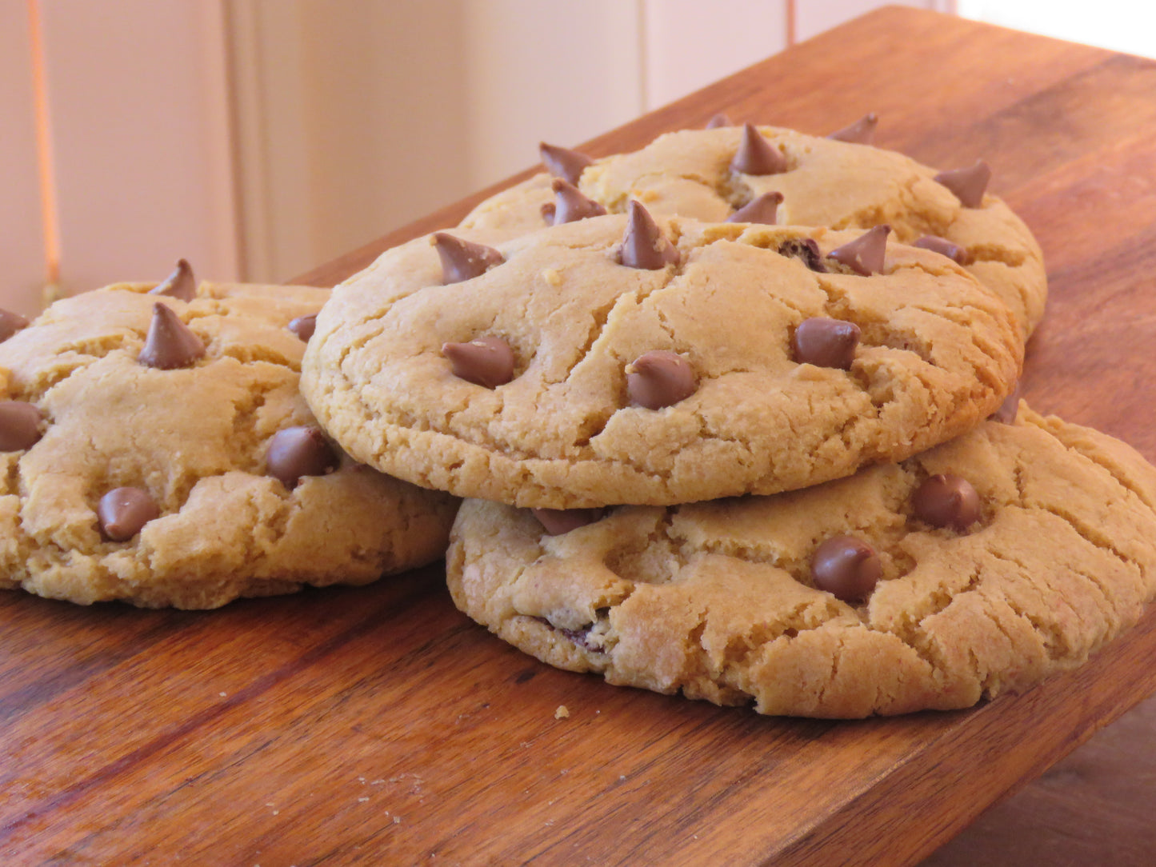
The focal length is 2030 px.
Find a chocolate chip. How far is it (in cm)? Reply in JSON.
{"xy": [481, 361], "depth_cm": 27.3}
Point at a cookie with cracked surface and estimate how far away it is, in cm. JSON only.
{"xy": [654, 360], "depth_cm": 26.5}
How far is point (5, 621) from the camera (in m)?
0.287
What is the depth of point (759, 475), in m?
0.264
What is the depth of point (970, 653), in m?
0.258
